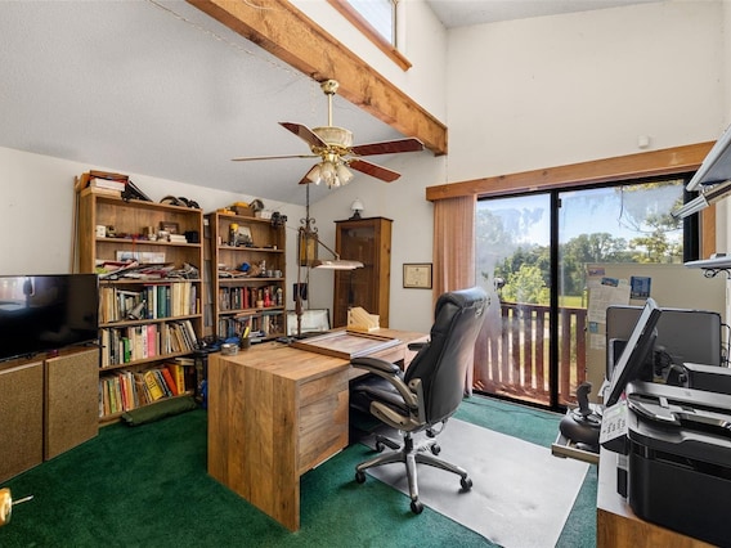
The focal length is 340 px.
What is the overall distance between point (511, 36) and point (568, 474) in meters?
3.60

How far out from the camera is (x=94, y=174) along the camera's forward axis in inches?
101

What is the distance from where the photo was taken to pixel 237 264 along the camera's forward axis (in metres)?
3.96

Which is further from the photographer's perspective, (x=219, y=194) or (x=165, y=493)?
(x=219, y=194)

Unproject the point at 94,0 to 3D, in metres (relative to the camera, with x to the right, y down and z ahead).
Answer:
(-1.36, -1.37, 1.66)

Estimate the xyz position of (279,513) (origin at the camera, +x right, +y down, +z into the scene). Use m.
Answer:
(-0.42, 1.18, 1.67)

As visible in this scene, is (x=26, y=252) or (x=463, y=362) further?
(x=26, y=252)

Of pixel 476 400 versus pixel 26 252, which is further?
pixel 476 400

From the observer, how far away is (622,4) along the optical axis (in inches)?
111

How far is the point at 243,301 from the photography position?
12.6 feet

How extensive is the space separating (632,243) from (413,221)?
1899 millimetres

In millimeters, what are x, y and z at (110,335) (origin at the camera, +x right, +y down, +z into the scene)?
(-2102, 502, 2721)

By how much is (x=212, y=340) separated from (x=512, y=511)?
9.36ft

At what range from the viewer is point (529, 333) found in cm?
334

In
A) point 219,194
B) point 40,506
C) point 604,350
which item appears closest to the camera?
point 40,506

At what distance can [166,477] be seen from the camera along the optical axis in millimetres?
1996

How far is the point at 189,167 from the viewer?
3174 mm

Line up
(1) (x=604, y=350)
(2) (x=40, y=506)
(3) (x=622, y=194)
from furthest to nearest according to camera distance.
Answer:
(3) (x=622, y=194), (1) (x=604, y=350), (2) (x=40, y=506)

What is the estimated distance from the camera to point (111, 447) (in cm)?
232

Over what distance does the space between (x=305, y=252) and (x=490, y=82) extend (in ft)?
7.96

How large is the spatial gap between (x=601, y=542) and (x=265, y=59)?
9.18 feet

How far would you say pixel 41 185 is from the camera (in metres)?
2.52

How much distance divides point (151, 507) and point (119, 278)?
72.1 inches
